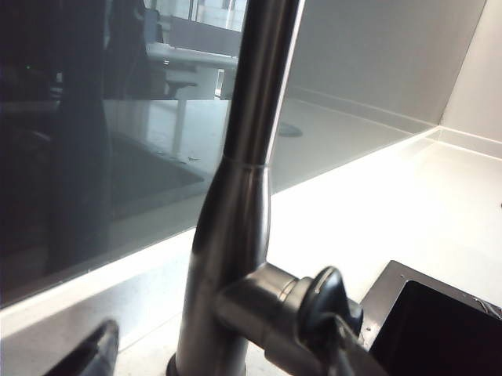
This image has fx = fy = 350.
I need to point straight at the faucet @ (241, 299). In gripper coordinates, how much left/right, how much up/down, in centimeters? Go 0.1 cm to the right and 5.2 cm down.
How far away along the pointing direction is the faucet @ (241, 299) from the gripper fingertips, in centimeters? Something like 6.1 cm.
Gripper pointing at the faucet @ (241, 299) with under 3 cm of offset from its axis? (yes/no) no
